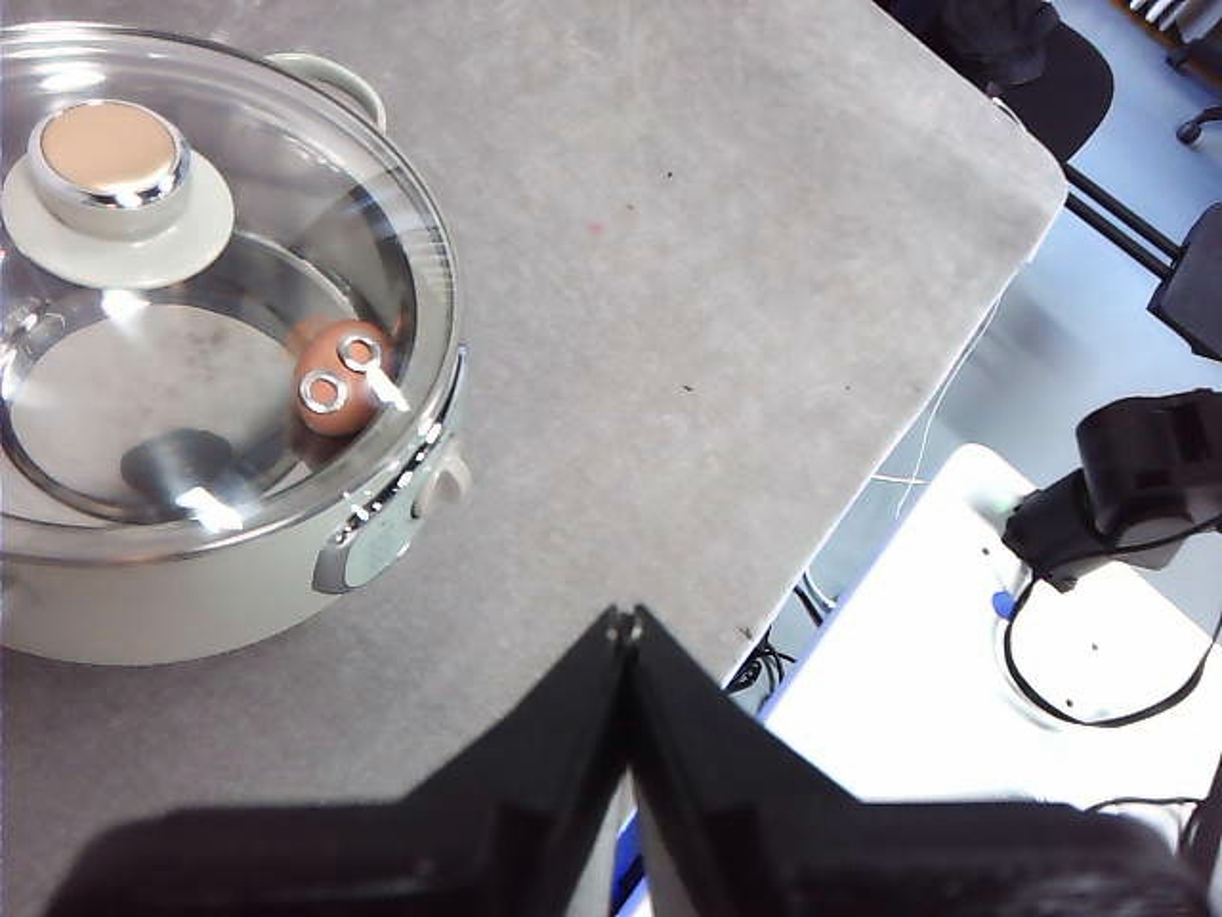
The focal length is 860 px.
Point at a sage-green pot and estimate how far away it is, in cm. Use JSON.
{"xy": [172, 583], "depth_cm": 29.9}
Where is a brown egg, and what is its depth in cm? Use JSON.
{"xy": [329, 352], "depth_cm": 33.4}
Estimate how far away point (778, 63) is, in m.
0.756
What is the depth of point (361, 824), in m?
0.056
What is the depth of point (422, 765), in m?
0.408
